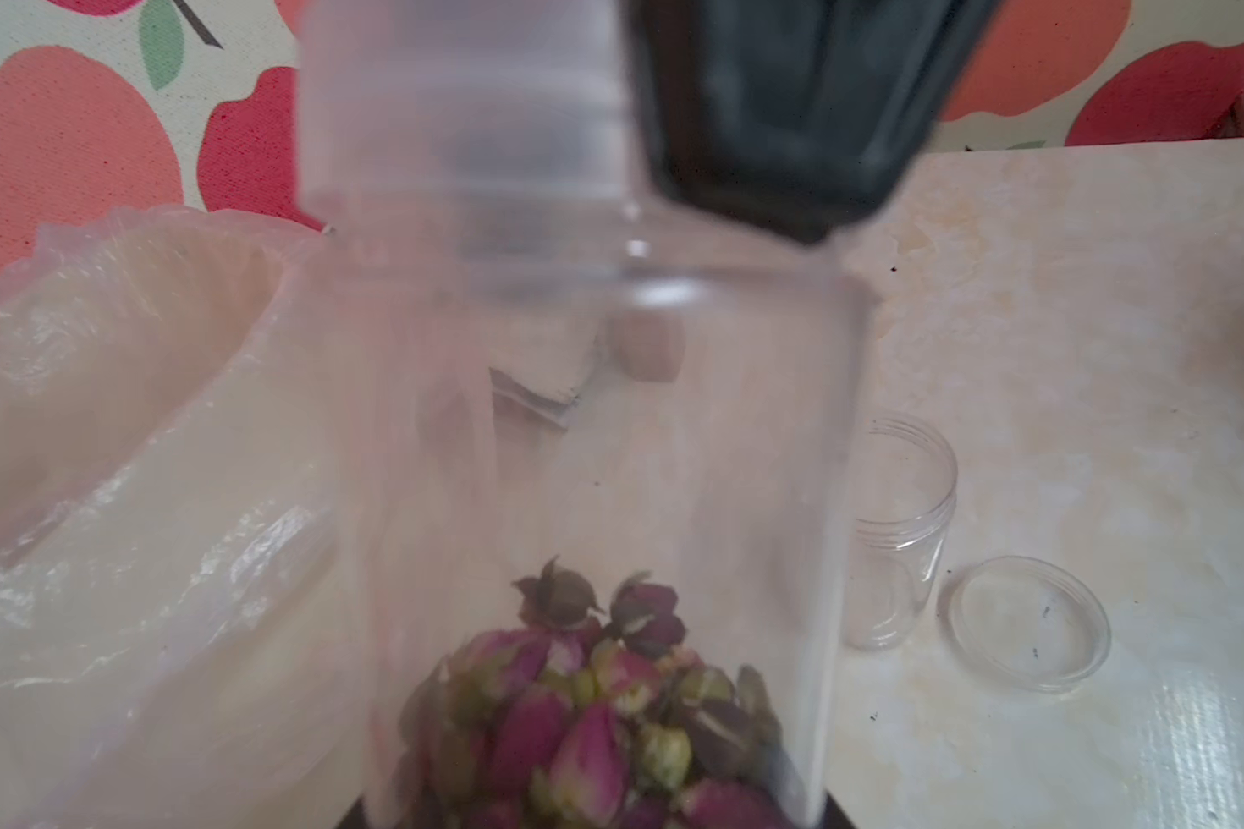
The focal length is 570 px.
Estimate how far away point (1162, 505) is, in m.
0.32
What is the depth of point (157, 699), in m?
0.15
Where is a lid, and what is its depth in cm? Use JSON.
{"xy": [1031, 628], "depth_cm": 30.1}
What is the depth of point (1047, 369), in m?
0.39
